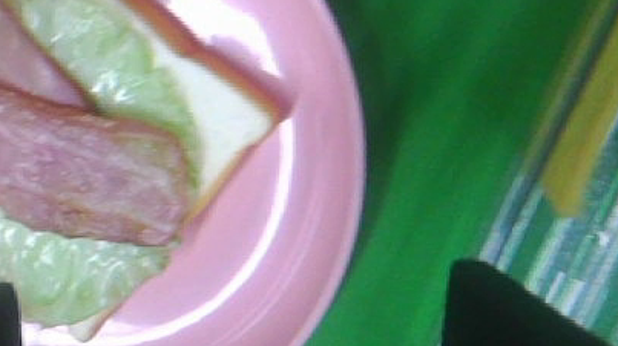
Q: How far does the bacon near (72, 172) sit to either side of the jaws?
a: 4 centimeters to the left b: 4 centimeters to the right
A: a
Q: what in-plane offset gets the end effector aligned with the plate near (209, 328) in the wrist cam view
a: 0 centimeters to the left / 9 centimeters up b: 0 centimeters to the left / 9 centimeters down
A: b
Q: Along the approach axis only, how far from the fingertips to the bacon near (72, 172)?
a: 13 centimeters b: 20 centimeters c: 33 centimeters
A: a
